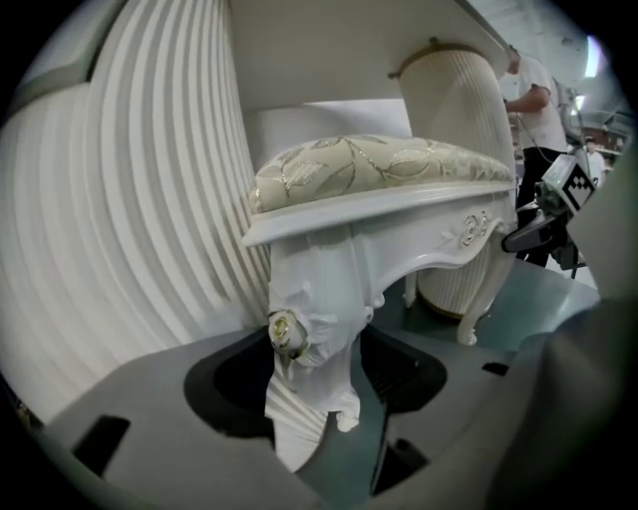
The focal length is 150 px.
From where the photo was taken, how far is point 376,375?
6.8cm

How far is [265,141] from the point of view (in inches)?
16.56

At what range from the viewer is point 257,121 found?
38.8 centimetres

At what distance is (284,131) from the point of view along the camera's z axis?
432 mm

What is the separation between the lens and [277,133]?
427 millimetres

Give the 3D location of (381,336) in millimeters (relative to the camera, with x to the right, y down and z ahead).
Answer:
(33, 44, 71)

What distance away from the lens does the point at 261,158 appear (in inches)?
17.03

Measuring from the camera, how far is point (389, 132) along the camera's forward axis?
49.2 cm

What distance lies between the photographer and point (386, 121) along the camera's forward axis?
1.550ft

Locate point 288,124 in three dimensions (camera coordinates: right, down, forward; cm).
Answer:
(-11.0, -45.9, 42.7)

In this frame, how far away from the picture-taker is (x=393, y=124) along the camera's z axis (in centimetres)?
46.7
